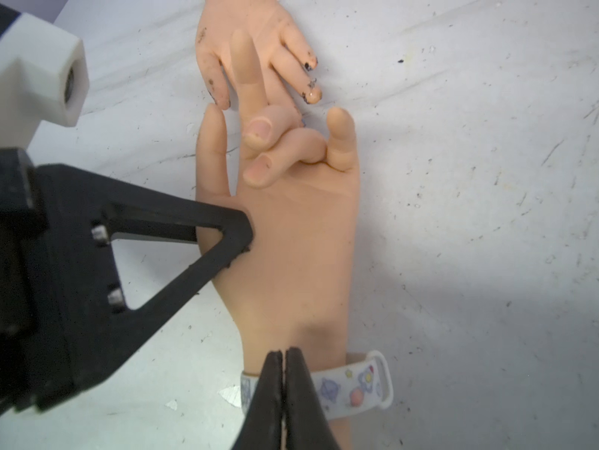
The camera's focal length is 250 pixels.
| pixel (x=3, y=227) depth (from camera) | 6.1 cm |
| pixel (x=24, y=161) range from camera | 6.5 cm |
| sensor-to-pixel (x=489, y=129) distance | 17.1 cm |
| the printed watch near (x=354, y=389) ↔ pixel (x=8, y=102) distance | 17.4 cm |
| est. distance pixel (x=300, y=291) to pixel (x=3, y=227) | 10.2 cm |
| pixel (x=148, y=20) z-depth | 29.8 cm |
| the printed watch near (x=354, y=389) distance from viewpoint | 10.6 cm |
| pixel (x=8, y=102) depth value | 9.0 cm |
